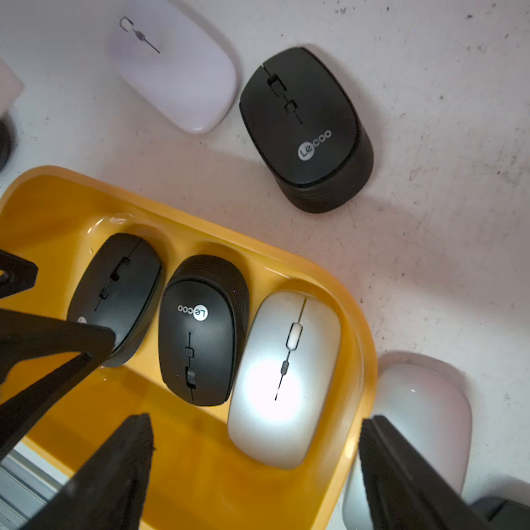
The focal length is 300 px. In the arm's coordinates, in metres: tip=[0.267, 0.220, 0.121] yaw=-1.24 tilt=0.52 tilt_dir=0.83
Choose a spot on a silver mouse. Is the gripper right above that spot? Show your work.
Silver mouse: pixel (282, 389)
Going straight down, the gripper lands at: (303, 353)
Error right in the image ≈ -0.012 m
Error up in the image ≈ -0.021 m
Image right, in the arm's axes = (cos(yaw), sin(yaw)) = (cos(-1.24), sin(-1.24)) = (0.325, -0.946)
Image up, in the arm's axes = (-sin(yaw), cos(yaw)) = (0.946, 0.325)
Move = error right × image right + error up × image up = -0.012 × (0.325, -0.946) + (-0.021) × (0.946, 0.325) = (-0.024, 0.005) m
Target = tip + move = (0.267, 0.220) + (-0.024, 0.005) = (0.243, 0.225) m
Distance to move = √((-0.024)² + 0.005²) = 0.025 m
Lined up (within 0.02 m)? 0.025 ≥ 0.02, so no
